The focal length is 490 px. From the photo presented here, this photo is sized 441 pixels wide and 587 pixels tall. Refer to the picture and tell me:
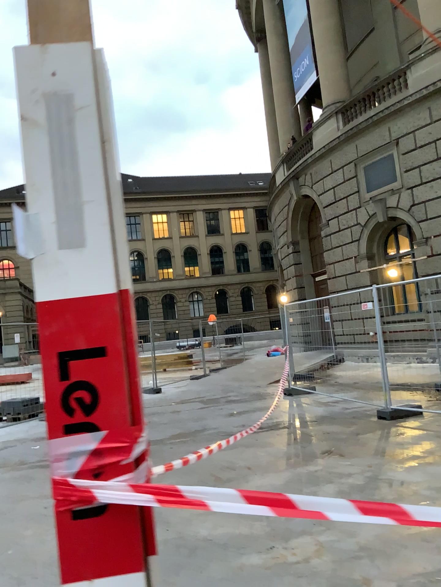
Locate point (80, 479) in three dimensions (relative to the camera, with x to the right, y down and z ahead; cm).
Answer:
(-25, 35, 88)

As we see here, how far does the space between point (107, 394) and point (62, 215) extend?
33cm

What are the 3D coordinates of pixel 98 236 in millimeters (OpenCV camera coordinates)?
(-222, -94, 896)

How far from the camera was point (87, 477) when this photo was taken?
881mm

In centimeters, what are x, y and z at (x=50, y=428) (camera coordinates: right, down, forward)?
(-31, 26, 90)

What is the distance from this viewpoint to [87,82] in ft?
3.06

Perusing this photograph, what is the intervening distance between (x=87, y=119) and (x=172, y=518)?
3703mm

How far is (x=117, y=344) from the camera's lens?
896mm

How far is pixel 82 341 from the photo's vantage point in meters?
0.90

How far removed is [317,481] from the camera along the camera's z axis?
4473mm

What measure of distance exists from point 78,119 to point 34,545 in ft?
11.5

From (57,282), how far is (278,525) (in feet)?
10.8

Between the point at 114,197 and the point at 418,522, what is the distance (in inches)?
138

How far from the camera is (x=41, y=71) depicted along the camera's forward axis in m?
0.93

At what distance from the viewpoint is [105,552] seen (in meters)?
0.87

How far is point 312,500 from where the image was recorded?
4051mm

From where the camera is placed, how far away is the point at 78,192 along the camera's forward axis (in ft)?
2.91
